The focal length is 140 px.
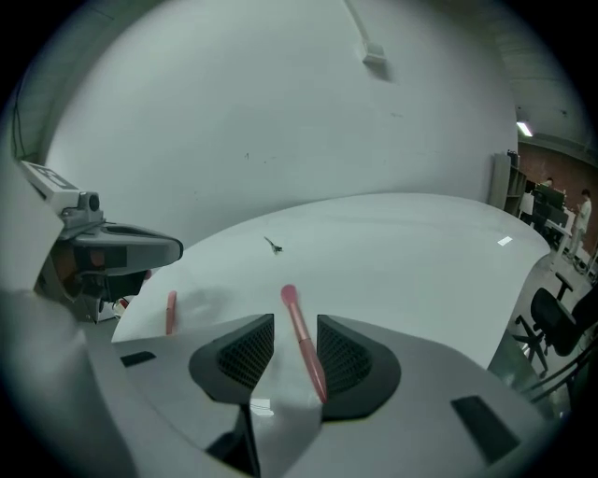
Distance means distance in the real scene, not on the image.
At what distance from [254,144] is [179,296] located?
0.49 m

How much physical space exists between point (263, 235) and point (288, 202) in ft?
0.78

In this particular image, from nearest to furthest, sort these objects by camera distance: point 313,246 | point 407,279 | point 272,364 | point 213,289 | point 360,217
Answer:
1. point 272,364
2. point 407,279
3. point 213,289
4. point 313,246
5. point 360,217

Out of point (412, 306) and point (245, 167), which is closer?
point (412, 306)

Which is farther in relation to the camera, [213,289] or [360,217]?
[360,217]

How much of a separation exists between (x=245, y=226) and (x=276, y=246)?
19.4cm

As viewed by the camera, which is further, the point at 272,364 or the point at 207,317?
the point at 207,317

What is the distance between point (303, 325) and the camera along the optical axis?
0.13m

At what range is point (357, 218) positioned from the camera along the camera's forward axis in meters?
0.33

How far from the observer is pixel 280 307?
15.5cm

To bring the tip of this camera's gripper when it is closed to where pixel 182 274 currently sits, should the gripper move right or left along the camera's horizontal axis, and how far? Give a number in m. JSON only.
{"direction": "left", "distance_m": 0.237}

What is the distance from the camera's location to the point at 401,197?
0.43 meters

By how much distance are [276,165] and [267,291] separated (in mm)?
439

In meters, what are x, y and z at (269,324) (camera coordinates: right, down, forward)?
(-0.020, 0.060, 0.096)

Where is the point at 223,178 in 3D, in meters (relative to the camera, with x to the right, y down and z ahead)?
(-0.269, -0.238, 0.461)

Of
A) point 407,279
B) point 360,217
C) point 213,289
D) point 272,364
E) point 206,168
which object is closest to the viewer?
point 272,364

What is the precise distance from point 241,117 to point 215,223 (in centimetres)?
41.1

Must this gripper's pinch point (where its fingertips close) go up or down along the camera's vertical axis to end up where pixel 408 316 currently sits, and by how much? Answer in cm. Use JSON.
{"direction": "down", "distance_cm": 1.9}

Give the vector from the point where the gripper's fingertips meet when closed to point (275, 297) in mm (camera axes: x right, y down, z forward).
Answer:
(-20, 14, 63)

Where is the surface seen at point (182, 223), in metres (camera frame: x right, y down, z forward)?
(-0.497, -0.087, 0.516)

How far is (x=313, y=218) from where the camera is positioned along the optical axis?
369 mm

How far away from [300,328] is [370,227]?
0.24 m

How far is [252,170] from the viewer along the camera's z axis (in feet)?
1.50

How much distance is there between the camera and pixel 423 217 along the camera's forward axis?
0.28 m

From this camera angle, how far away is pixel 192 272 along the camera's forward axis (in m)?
0.25

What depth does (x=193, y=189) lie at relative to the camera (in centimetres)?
46.2

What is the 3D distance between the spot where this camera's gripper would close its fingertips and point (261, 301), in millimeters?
75
